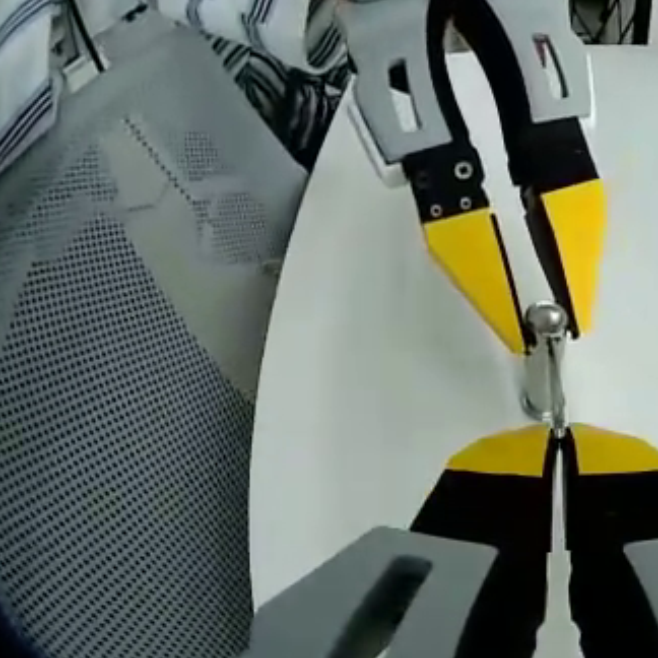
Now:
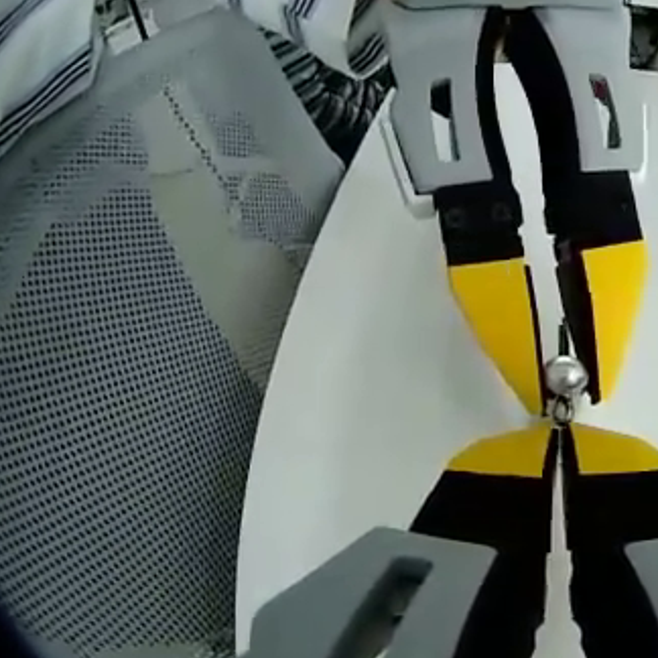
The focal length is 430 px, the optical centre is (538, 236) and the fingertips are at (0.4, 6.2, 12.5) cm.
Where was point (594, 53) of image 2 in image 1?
[534, 15]
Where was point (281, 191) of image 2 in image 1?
[250, 208]
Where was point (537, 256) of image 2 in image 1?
[503, 207]
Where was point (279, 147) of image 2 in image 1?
[243, 163]
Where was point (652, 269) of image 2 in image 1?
[611, 205]
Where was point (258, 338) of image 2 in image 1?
[243, 356]
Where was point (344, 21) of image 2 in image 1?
[300, 20]
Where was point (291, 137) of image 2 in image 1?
[254, 151]
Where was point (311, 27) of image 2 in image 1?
[269, 30]
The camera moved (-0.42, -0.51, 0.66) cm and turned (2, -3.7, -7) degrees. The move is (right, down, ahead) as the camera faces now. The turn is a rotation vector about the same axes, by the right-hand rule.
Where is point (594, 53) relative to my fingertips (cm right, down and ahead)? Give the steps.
Match in image 1: (534, 15)
Lens distortion: too large to triangulate
Depth by eye ≈ 13.1 cm
Right of the camera ≈ 1.8 cm
Down from the camera ≈ -6.0 cm
Offset = (right, down, depth) − fingertips = (1.8, -6.0, 13.1) − (0.4, 6.2, 12.5) = (1.4, -12.2, 0.6) cm
Between the fingers? no
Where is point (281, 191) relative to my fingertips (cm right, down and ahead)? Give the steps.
Match in image 1: (250, 208)
Lens distortion: too large to triangulate
Depth by eye ≈ 25.6 cm
Right of the camera ≈ -17.6 cm
Down from the camera ≈ -3.1 cm
Offset = (right, down, depth) − fingertips = (-17.6, -3.1, 25.6) − (0.4, 6.2, 12.5) = (-18.0, -9.3, 13.1) cm
Between the fingers? no
